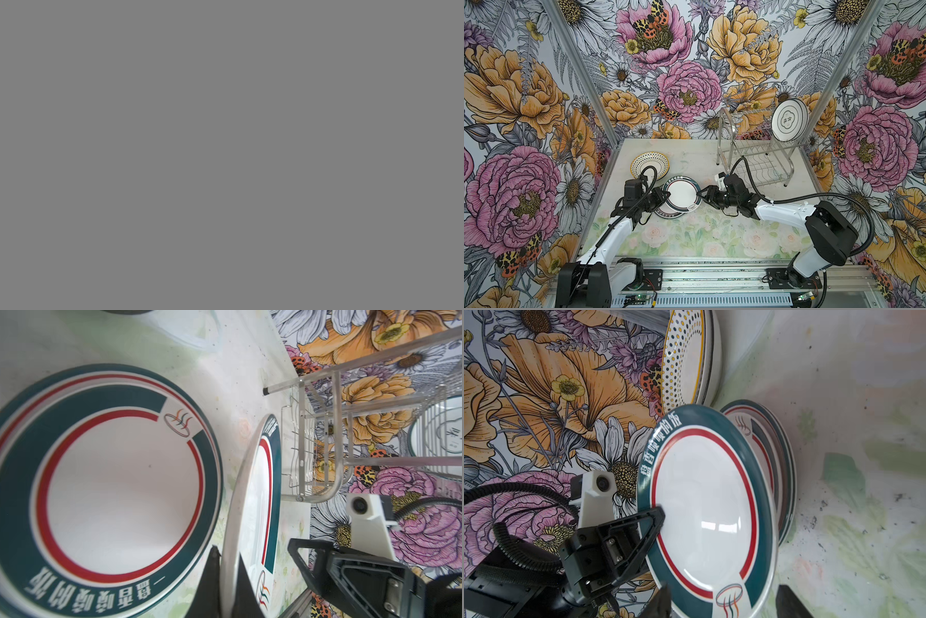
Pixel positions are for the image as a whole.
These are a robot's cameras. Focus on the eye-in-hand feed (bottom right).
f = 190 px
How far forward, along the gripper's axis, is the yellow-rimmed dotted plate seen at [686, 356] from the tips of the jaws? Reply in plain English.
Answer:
The approach-axis offset between the TCP and the yellow-rimmed dotted plate seen at [686, 356] is 382 millimetres.
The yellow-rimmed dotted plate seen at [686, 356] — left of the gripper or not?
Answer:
Yes.
